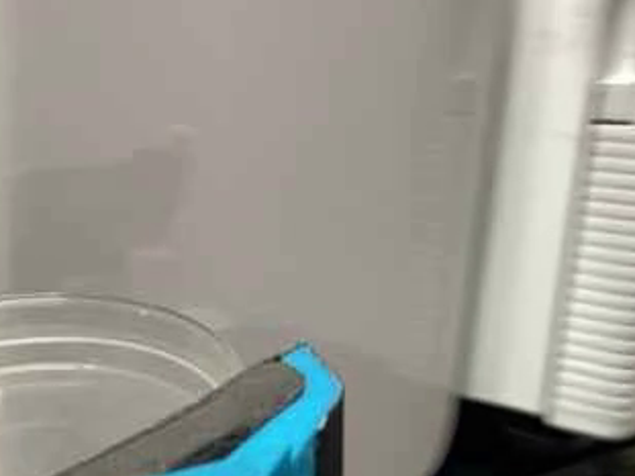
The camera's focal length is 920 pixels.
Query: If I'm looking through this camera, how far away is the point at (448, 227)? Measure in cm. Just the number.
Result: 43.9
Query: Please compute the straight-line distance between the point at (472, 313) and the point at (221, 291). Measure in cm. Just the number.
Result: 19.1
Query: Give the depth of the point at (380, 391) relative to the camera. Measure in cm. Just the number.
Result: 42.1
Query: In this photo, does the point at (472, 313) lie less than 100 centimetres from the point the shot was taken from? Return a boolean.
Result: true
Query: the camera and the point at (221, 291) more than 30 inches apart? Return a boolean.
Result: false
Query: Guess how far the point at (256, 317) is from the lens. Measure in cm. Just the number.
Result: 35.5
